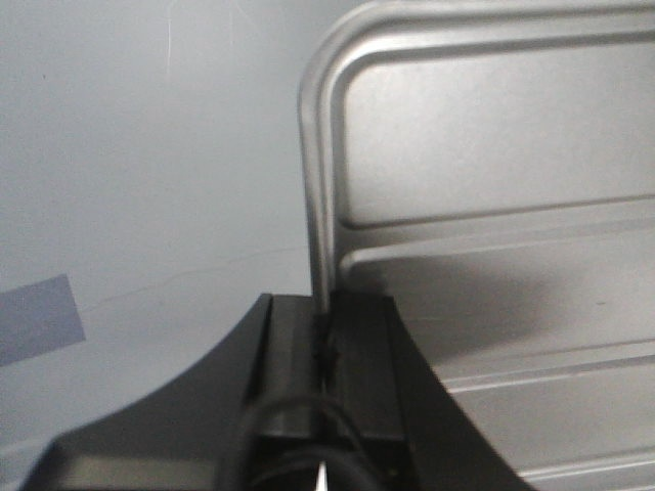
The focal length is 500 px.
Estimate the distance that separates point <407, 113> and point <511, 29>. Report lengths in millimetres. Roughly 26 mm in a straight line.
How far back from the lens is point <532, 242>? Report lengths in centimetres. It's about 11.9 cm away.
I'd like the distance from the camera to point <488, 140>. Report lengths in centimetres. Somewhere near 11.2 cm.
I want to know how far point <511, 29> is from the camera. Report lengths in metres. About 0.102 m.
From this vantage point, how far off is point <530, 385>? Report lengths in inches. That's 5.4 in.
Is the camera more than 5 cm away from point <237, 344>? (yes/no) yes
